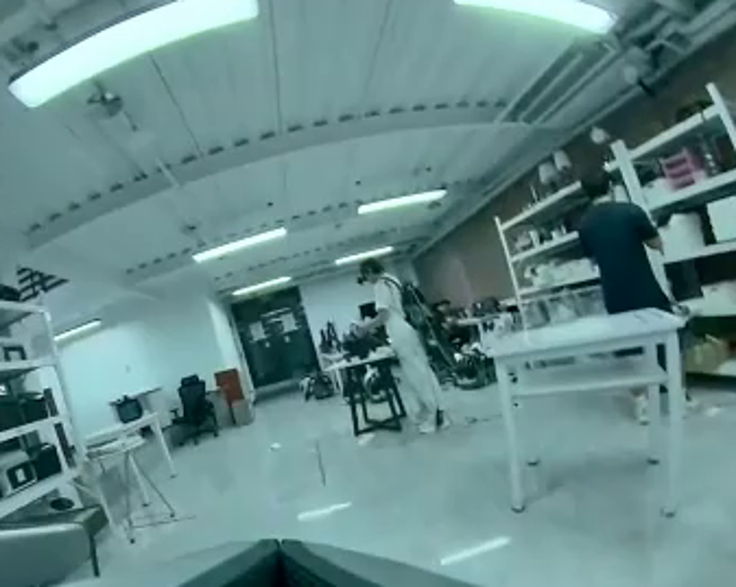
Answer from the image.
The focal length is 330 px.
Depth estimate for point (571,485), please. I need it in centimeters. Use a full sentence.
The z-distance from the camera to point (571,485) is 147 cm.
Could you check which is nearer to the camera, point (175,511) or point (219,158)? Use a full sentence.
Weighing point (175,511) against point (219,158) for camera distance, the nearer is point (175,511).
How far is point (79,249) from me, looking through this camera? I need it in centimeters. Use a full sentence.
Point (79,249) sits 306 cm from the camera.
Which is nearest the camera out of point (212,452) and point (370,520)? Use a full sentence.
Checking point (212,452) against point (370,520), the one with less depth is point (370,520).
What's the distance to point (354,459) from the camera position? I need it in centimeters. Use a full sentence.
Point (354,459) sits 248 cm from the camera.
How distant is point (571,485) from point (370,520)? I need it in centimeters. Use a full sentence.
The direct distance between point (370,520) and point (571,485) works out to 109 cm.
